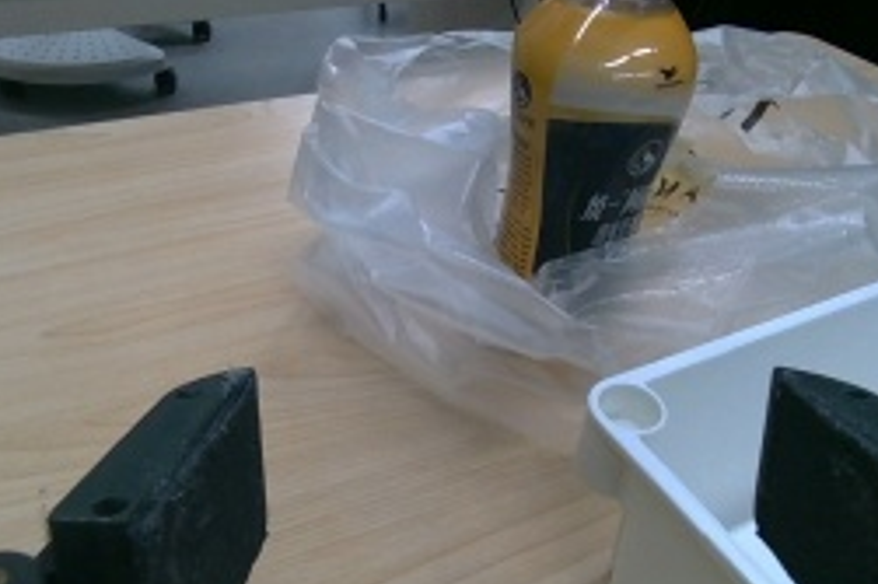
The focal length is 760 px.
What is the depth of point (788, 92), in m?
0.356
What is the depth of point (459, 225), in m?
0.245
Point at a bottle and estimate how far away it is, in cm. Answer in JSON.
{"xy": [592, 120], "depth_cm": 22.5}
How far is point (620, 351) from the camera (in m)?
0.196
